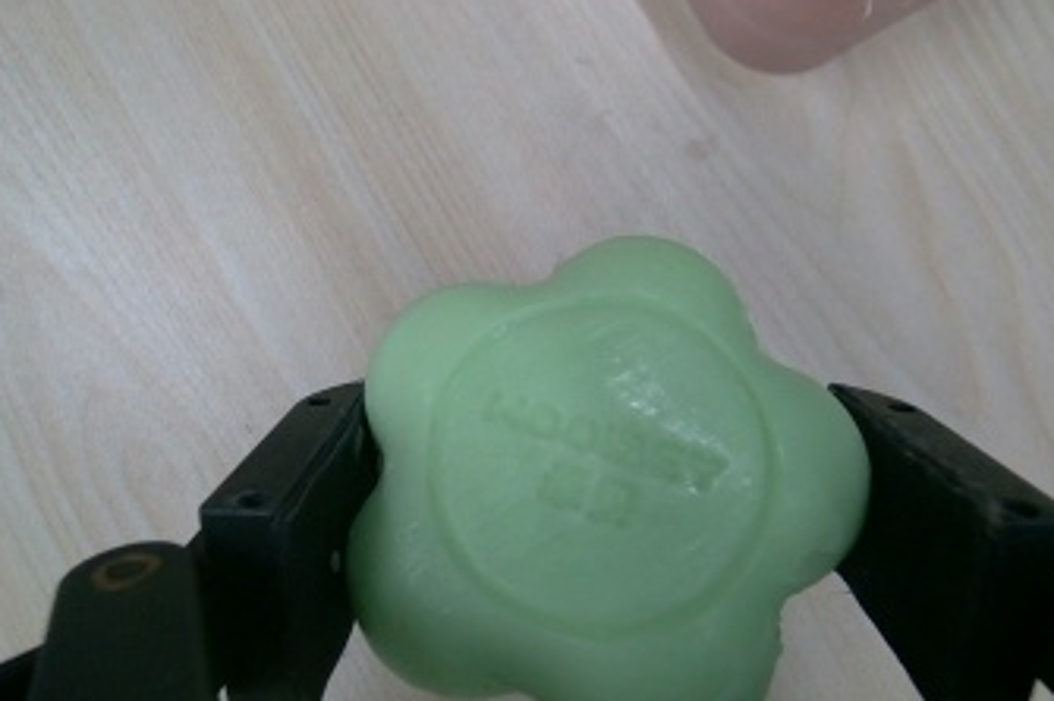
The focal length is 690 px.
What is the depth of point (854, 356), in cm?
15.9
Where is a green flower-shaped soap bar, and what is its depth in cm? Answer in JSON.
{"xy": [618, 498], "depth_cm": 7.1}
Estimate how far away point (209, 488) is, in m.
0.148
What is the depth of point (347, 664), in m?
0.148
